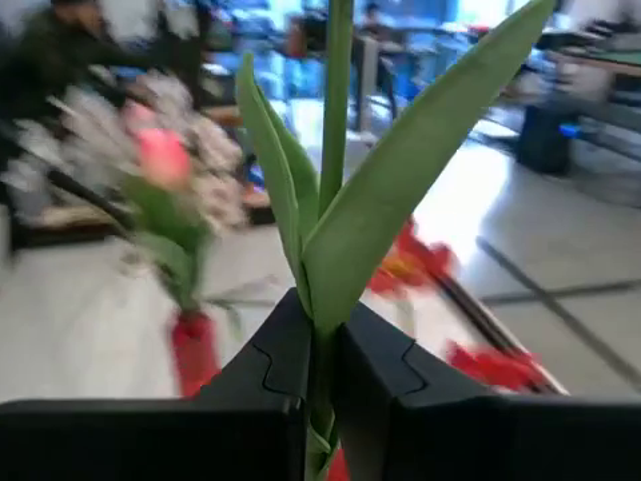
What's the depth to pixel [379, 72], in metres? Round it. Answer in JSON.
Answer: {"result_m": 3.91}
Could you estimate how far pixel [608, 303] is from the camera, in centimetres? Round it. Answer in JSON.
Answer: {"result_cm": 200}
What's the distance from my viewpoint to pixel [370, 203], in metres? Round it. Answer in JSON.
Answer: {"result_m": 0.09}
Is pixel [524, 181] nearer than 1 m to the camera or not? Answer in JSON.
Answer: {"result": false}
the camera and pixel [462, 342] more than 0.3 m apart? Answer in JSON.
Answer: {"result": true}
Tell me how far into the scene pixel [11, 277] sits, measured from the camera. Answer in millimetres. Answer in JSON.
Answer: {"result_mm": 713}
